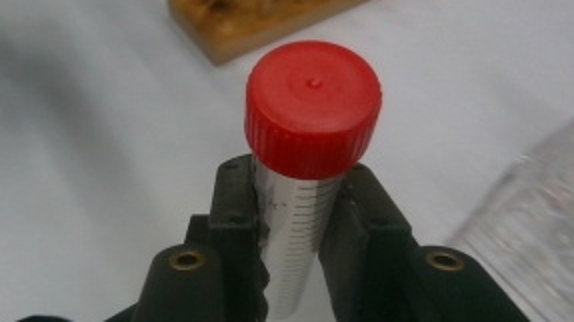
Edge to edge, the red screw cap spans 20 mm.
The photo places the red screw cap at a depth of 67 mm.
